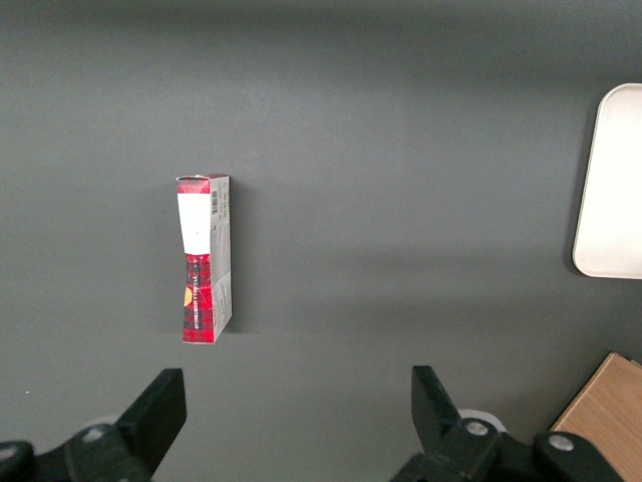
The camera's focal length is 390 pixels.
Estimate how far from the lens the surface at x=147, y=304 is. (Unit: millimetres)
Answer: 549 millimetres
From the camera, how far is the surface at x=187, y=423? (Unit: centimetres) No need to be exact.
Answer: 63 centimetres
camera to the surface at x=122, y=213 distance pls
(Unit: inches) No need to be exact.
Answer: 21 inches
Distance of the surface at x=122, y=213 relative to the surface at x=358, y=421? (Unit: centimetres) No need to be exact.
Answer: 45 centimetres
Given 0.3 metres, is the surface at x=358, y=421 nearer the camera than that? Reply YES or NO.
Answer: NO
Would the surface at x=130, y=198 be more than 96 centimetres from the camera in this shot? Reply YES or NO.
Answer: NO
